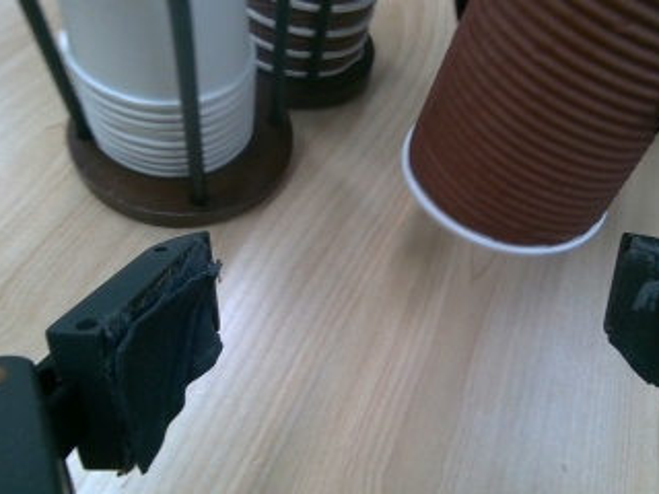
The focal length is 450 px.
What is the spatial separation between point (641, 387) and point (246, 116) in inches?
9.25

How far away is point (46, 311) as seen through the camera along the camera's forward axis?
0.186 meters

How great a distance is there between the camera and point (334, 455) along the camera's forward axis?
0.174m

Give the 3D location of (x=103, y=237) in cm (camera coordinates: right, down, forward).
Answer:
(-10.0, -0.4, 20.6)

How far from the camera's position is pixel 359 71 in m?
0.275

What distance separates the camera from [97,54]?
0.542 ft

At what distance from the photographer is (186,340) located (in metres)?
0.085

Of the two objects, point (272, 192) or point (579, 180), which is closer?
point (579, 180)

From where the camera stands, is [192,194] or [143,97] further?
[192,194]

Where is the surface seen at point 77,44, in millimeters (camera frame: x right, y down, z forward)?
(-91, -74, 169)

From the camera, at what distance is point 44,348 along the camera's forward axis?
17.8cm

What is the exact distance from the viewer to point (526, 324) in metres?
0.218

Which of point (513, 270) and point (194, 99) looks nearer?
point (194, 99)

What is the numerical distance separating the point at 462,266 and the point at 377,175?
0.069 metres

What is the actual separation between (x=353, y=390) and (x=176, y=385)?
117mm

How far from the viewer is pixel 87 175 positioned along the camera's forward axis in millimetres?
208

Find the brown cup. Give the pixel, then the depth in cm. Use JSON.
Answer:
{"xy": [538, 114], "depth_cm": 12.2}

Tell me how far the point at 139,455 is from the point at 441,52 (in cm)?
32.8
